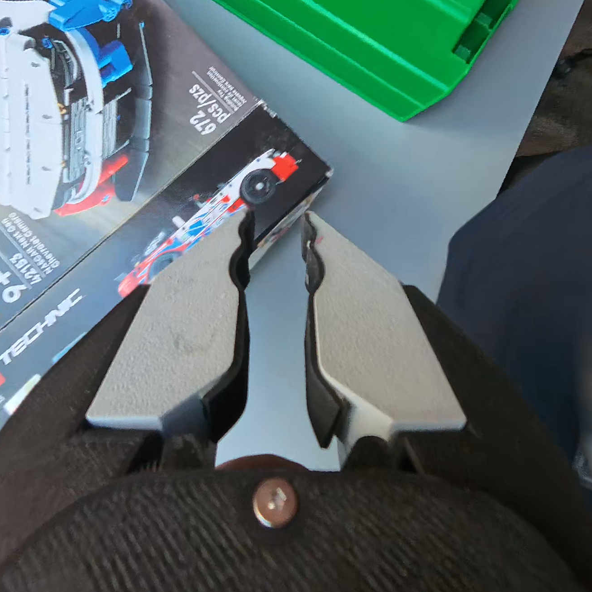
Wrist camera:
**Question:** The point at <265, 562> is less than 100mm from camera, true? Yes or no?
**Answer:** Yes

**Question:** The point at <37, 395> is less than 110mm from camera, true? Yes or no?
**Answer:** Yes

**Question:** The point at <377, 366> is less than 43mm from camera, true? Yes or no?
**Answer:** No

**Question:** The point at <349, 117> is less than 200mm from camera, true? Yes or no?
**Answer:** No

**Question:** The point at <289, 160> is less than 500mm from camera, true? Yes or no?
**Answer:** Yes

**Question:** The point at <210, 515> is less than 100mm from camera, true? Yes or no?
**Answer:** Yes

